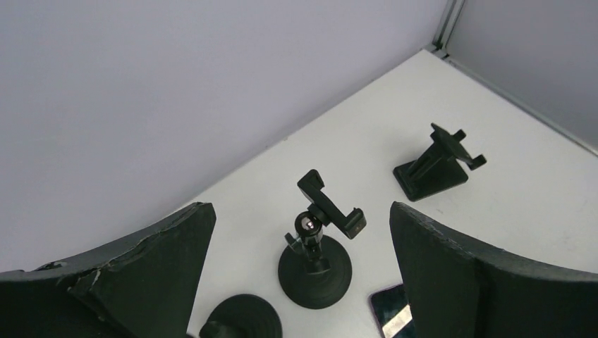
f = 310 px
Measure the gap from the fingertips to the phone. I need it in centimetres.
36.4 centimetres.

On which side, left or right, of the fingers is the round-based black stand @ [314, 290]?
Right.

How far forward along the gripper's axis does the round-based black stand @ [314, 290] sit relative to the gripper's fingertips? I need it in centimetres.
7.3 centimetres.

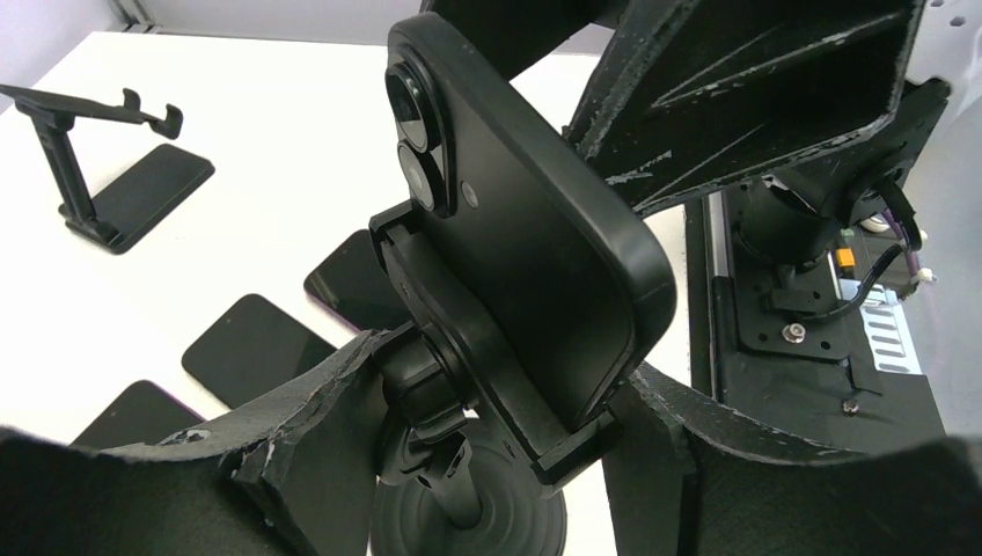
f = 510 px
Measure the gap from the fingertips to the black phone stand @ [110, 219]. I need it in centimetres.
43.6 centimetres.

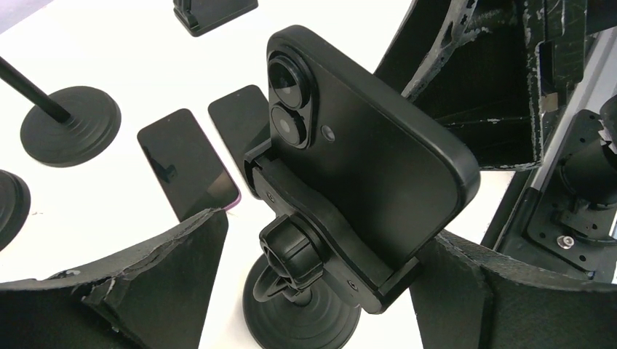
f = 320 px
Measure the gap from the fingertips to the black phone @ [365, 148]. I need it in centimetres.
7.6 centimetres.

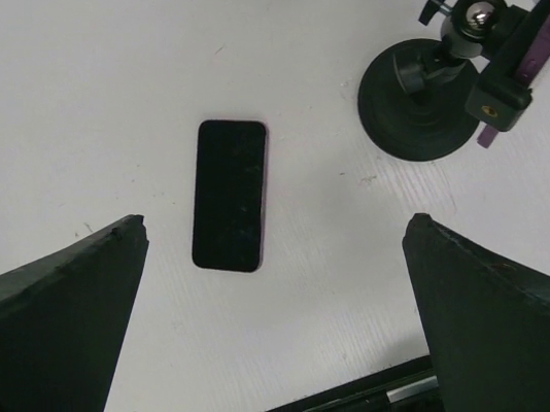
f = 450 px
Measure the gap from the fingertips to the phone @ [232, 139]. I need it in centimetres.
29.2 centimetres.

